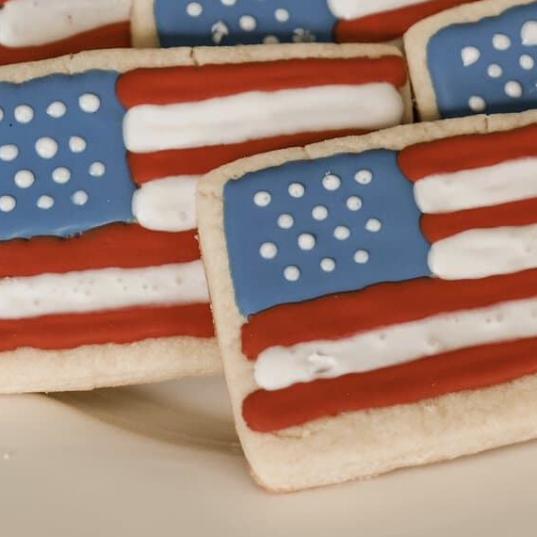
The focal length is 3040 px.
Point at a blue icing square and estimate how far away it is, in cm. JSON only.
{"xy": [322, 228], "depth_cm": 52.4}
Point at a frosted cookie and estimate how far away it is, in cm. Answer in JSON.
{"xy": [458, 288], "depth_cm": 52.2}
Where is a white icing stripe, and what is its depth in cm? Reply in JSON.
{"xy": [477, 328], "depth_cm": 51.9}
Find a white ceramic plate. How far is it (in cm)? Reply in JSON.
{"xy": [175, 447], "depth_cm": 52.9}
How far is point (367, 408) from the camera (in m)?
0.512
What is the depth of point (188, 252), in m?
0.537
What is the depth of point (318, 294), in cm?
51.9
